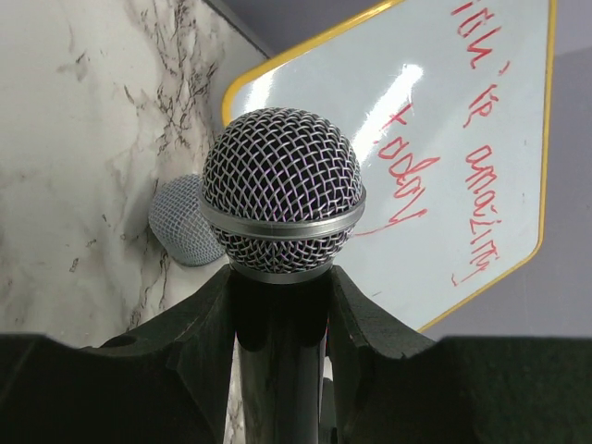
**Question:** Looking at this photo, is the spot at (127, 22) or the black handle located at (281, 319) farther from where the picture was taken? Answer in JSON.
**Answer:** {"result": "spot at (127, 22)"}

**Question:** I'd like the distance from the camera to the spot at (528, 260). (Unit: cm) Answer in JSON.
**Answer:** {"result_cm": 45.0}

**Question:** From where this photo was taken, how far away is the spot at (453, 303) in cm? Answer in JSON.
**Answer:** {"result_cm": 43.2}

